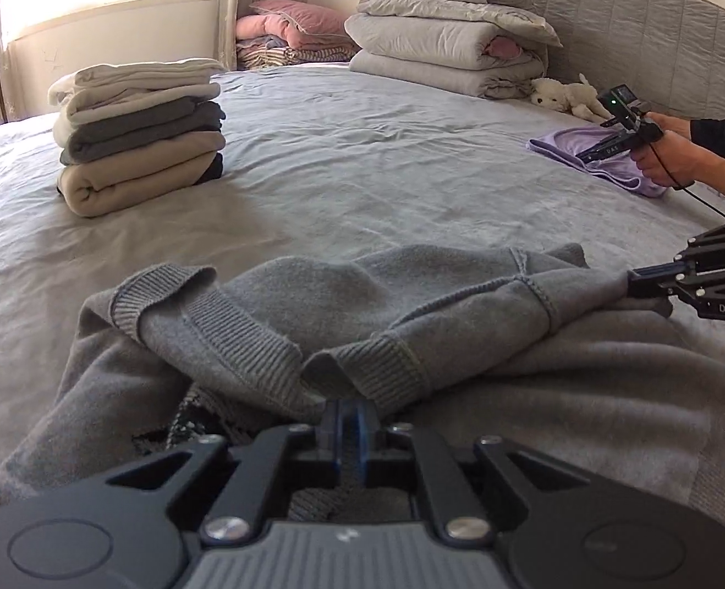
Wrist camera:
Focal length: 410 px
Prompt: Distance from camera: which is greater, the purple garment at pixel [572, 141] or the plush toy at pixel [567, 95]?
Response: The plush toy sits farther back.

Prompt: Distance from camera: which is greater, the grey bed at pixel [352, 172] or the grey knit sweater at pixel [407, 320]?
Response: The grey bed sits farther back.

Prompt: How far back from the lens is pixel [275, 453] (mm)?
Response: I'd say 85 mm.

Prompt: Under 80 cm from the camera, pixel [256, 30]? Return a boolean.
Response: false

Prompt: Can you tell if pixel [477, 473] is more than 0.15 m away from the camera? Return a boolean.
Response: false

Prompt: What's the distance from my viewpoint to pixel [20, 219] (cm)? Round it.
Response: Looks like 35 cm.

